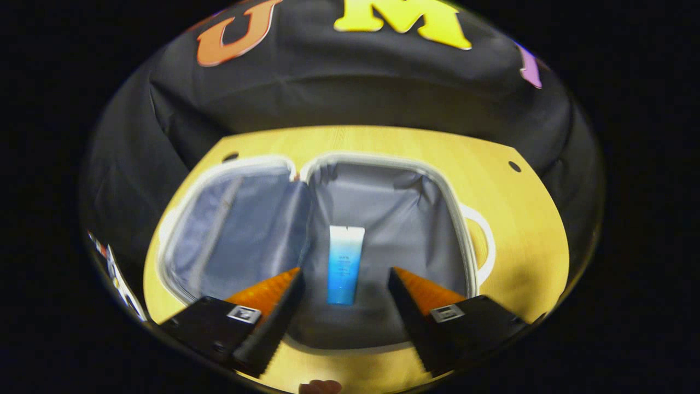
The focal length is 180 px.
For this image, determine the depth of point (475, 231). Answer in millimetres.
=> Roughly 215 millimetres from the viewpoint.
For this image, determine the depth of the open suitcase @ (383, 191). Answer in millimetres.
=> Roughly 281 millimetres from the viewpoint.
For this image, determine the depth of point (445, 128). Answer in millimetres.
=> Roughly 430 millimetres from the viewpoint.
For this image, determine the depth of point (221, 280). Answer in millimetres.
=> Roughly 143 millimetres from the viewpoint.
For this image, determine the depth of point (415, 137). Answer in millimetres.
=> Roughly 426 millimetres from the viewpoint.
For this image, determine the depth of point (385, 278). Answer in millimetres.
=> Roughly 197 millimetres from the viewpoint.
